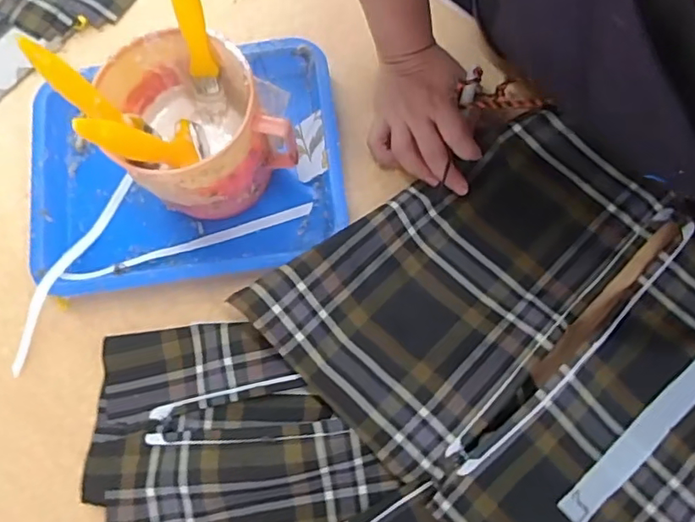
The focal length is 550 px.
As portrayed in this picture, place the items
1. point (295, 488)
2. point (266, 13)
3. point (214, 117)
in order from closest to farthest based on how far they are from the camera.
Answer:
point (295, 488) < point (214, 117) < point (266, 13)

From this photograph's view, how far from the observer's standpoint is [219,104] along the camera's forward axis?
473 millimetres

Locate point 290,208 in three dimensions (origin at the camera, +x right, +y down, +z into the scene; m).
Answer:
(-0.052, -0.048, 0.504)

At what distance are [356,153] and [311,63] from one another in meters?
0.096

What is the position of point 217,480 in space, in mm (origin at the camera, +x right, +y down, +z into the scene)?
(-101, 170, 423)

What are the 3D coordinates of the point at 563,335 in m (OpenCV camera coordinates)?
(0.176, 0.061, 0.446)

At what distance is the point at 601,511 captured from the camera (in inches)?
16.38

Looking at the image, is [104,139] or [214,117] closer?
[104,139]

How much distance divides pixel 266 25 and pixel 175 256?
0.836ft

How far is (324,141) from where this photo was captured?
0.489 metres

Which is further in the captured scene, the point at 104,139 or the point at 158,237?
the point at 158,237

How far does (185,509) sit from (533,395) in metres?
0.289

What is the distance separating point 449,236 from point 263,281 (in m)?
0.171

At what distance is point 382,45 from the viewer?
478 millimetres

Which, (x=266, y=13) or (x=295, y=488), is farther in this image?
(x=266, y=13)

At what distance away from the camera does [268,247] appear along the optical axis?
493 mm

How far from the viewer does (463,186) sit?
1.608 feet

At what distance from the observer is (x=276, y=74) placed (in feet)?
1.744

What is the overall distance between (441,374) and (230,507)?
197mm

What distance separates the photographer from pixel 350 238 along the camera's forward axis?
45.8 cm

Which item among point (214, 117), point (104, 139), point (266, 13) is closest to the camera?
point (104, 139)

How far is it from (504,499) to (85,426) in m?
0.349

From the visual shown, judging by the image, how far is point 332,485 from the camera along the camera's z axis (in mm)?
435
